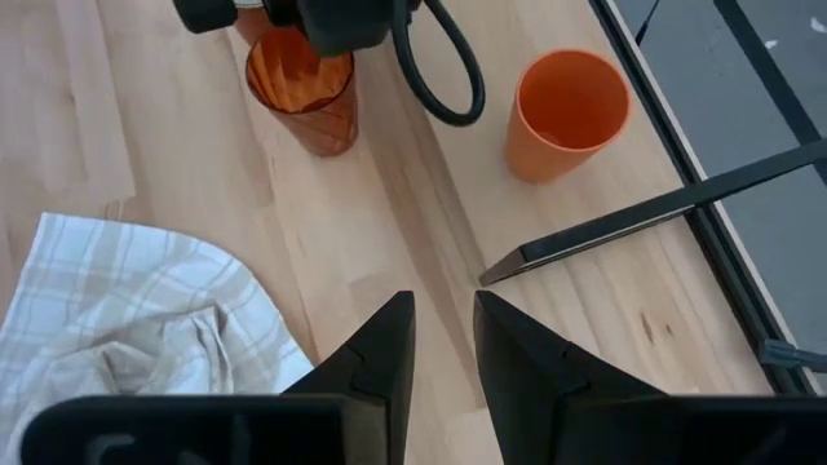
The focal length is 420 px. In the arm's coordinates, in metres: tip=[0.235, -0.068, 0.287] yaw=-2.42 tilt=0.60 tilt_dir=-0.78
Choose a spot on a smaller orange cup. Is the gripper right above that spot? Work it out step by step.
Smaller orange cup: pixel (573, 103)
Spot straight below the gripper: (436, 332)
Error right in the picture ≈ 0.111 m
Error up in the picture ≈ 0.177 m
Picture right, in the arm's axes = (cos(yaw), sin(yaw)) = (cos(-2.42), sin(-2.42)) = (-0.751, -0.661)
Picture up, in the arm's axes = (-sin(yaw), cos(yaw)) = (0.661, -0.751)
Move = error right × picture right + error up × picture up = 0.111 × (-0.751, -0.661) + 0.177 × (0.661, -0.751) = (0.034, -0.206) m
Target = tip + move = (0.235, -0.068) + (0.034, -0.206) = (0.269, -0.274) m
Length of the move = √(0.034² + (-0.206)²) = 0.209 m
Lined up (within 0.02 m)? 0.209 ≥ 0.02, so no
